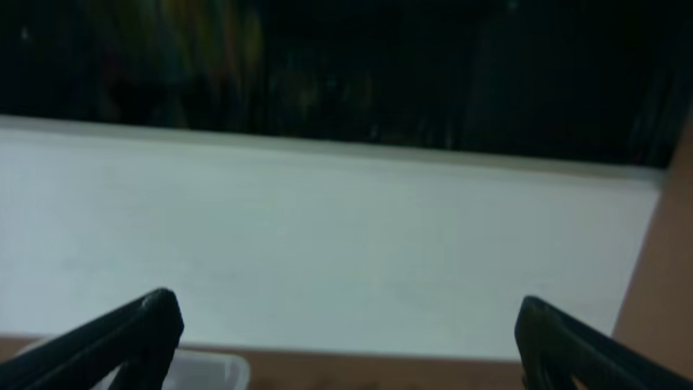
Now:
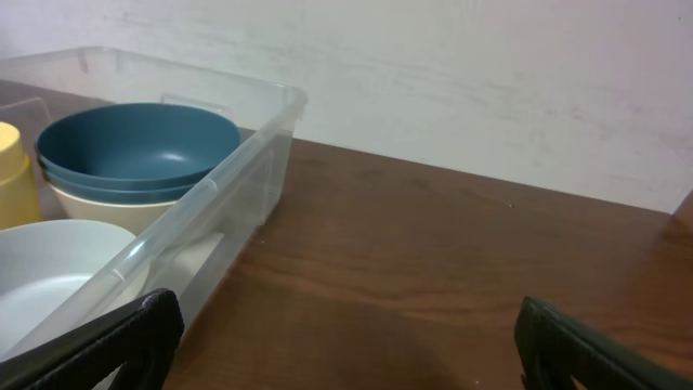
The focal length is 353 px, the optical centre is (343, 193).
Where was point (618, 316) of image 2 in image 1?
out of view
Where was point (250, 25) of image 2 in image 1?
[196, 264]
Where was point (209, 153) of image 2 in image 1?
out of view
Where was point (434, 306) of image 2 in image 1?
out of view
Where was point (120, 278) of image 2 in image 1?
out of view
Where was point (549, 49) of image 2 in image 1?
[460, 253]
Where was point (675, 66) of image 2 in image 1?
[561, 255]
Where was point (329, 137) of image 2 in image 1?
[281, 343]
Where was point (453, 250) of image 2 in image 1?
out of view
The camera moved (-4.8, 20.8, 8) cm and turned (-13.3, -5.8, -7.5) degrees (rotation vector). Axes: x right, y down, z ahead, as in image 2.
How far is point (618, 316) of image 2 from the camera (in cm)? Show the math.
Same point in image 1: out of view, so can't triangulate
Estimated depth ≈ 36.4 cm
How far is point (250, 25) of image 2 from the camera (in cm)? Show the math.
Same point in image 1: (196, 264)
Lens distortion: small
With the camera's turn undone = (196, 264) rotated by (13.3, 5.8, 7.5) degrees = (236, 164)
Disparity in y = 164 - 25 = 139 px
Pixels from centre = 164 - 193 = -29 px
Depth = (focal length × move down - pixels from centre × move ahead) / disparity = (353 × 20.8 - (-29) × 8) / 139 = (7342.4 - (-232)) / 139 = 7574.4 / 139 = 54.5 cm
